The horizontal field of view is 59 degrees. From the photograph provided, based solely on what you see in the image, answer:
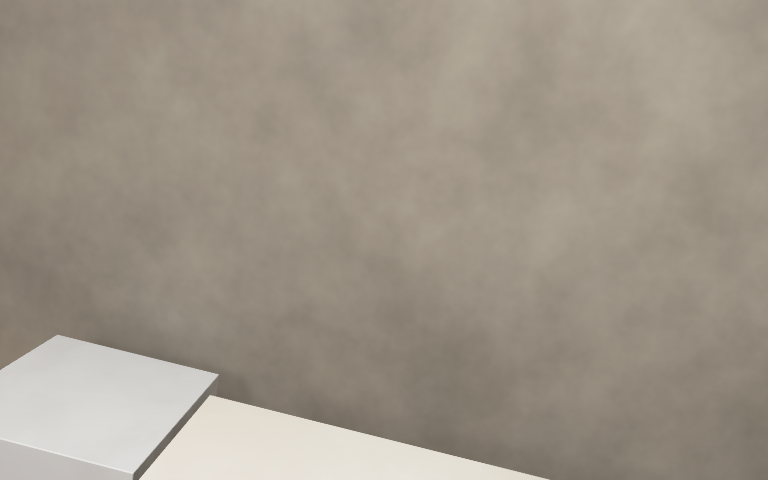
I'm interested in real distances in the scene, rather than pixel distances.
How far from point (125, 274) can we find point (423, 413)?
602mm

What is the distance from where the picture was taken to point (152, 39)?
44.58 inches

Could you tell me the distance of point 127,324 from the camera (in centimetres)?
126.8

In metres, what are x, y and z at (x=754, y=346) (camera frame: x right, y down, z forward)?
(0.611, 0.176, 1.116)

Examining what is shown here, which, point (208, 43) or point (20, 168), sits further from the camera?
point (20, 168)

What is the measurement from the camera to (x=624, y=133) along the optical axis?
3.492 feet

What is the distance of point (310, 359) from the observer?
1233 mm

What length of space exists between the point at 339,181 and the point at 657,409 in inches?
26.46

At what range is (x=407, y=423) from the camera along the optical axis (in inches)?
48.69

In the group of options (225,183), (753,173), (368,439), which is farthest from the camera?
(225,183)

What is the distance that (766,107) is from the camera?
1.027 metres

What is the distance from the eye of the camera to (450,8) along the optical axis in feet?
3.464

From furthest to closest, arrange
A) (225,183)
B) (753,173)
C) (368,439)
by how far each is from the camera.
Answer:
(225,183) > (753,173) > (368,439)

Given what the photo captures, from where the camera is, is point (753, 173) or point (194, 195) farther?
point (194, 195)

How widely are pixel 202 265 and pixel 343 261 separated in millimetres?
259

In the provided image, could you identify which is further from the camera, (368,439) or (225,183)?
(225,183)

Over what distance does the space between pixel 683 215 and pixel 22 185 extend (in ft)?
3.764

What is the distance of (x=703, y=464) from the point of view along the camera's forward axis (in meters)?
1.177

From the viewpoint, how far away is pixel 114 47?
3.756ft

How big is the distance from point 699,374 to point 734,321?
10.7cm

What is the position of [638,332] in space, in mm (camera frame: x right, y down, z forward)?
(428, 156, 1137)

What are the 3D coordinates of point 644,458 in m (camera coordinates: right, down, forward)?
(0.458, 0.384, 1.189)

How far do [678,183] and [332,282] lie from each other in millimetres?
593
